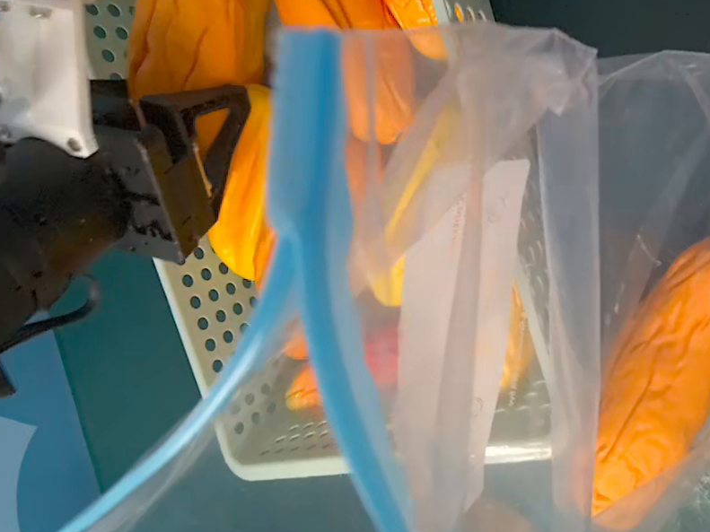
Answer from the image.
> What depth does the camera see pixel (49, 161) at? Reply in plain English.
Somewhere near 26.5 cm.
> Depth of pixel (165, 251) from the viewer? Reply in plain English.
That's 30.0 cm.
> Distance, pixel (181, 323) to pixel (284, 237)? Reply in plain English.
It's about 36.0 cm.
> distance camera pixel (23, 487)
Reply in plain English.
About 69.5 cm from the camera.
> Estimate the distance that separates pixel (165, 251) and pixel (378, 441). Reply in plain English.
Close to 25.3 cm.
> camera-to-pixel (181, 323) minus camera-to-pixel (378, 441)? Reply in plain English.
My estimate is 34.3 cm.
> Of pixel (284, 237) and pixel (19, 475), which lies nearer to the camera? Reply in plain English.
Pixel (284, 237) is closest.
